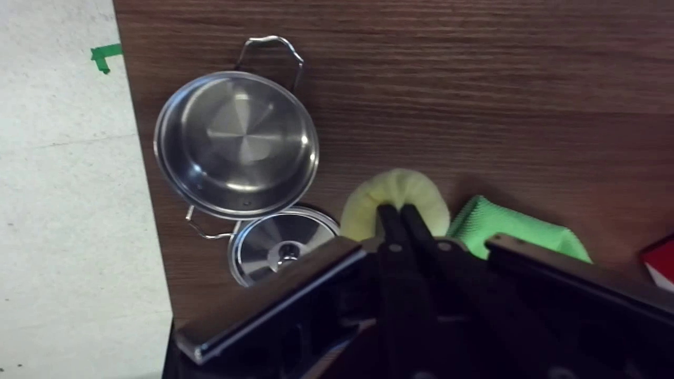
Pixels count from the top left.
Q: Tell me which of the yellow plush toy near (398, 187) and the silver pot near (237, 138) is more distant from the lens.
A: The more distant is the silver pot.
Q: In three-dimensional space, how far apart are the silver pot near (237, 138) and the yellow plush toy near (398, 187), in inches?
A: ~5.2in
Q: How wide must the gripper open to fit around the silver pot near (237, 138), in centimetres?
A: It measures about 10.0cm.
